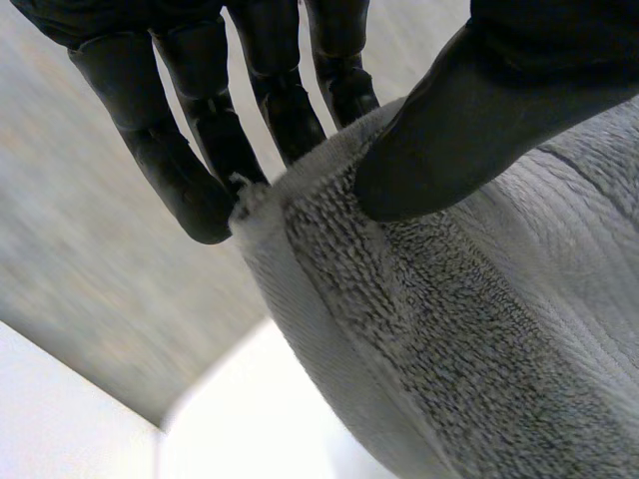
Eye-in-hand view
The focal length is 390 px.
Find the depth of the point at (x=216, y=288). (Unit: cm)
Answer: Roughly 59.3 centimetres
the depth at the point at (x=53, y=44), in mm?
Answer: Roughly 448 millimetres
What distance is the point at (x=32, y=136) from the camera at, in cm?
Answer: Roughly 46.5 centimetres
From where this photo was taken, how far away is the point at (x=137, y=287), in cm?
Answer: Roughly 55.3 centimetres
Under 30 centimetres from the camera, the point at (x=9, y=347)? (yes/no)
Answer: No
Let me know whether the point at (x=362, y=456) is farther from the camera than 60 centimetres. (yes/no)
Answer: No
